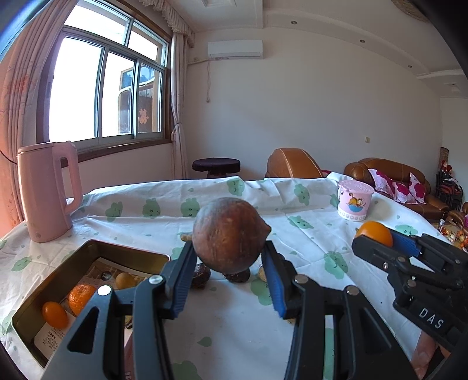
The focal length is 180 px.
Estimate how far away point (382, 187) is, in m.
1.583
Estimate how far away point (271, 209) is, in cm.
41.8
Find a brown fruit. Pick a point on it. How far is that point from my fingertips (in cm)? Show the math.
Where the fingertips would meet: at (228, 246), depth ≈ 13.1 cm
Brown fruit: at (230, 235), depth ≈ 9.5 cm
Ahead = object depth - fingertip depth = 9.5 - 13.1 = -3.6 cm
Right of the fingertips ≈ 0.1 cm
Down from the fingertips ≈ -1.6 cm
Straight-line distance = sqrt(ahead^2 + right^2 + down^2) = sqrt((-3.6)^2 + 0.1^2 + (-1.6)^2) = 3.9 cm
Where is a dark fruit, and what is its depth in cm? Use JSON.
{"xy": [242, 276], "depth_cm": 21.3}
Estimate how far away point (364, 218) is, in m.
0.371
